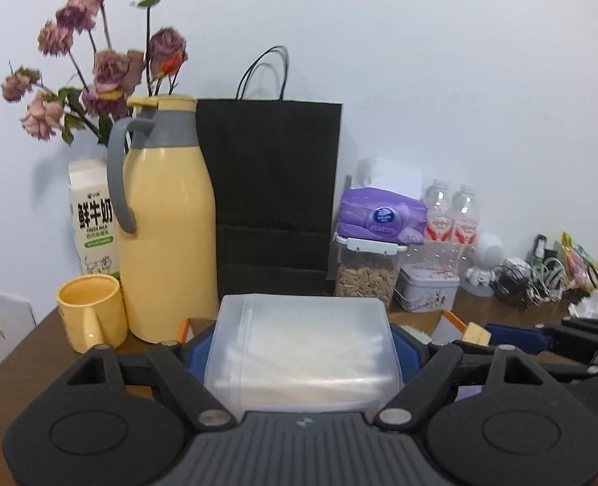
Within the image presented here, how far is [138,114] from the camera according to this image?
0.309m

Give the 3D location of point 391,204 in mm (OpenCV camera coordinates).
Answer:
(138, -58, 447)

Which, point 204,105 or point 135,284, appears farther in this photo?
point 204,105

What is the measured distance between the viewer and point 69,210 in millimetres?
561

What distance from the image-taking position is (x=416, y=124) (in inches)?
21.30

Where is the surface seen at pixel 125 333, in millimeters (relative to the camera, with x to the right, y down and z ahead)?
(-238, 122, 362)

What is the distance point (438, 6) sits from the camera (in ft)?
1.497

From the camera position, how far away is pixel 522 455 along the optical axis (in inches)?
1.42

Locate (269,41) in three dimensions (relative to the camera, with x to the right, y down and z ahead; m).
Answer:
(-0.056, -0.375, 0.486)

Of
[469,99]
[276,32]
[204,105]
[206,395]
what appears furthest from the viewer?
[469,99]

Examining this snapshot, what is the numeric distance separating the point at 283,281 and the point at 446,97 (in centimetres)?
48.4

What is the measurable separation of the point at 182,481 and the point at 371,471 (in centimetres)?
3.3

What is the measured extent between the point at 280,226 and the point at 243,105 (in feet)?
0.647

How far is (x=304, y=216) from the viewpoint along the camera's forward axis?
1.558 feet

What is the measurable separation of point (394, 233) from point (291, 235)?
16.0 centimetres

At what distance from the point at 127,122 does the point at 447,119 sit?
1.844 ft

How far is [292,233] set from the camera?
18.99 inches

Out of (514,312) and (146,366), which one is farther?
(514,312)

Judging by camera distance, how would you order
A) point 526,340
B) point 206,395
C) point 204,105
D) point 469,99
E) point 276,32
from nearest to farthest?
1. point 206,395
2. point 526,340
3. point 204,105
4. point 276,32
5. point 469,99

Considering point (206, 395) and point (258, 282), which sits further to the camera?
point (258, 282)

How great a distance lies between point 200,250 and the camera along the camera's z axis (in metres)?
0.372

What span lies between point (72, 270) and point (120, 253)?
1.391ft

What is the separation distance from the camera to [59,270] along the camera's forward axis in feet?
1.977
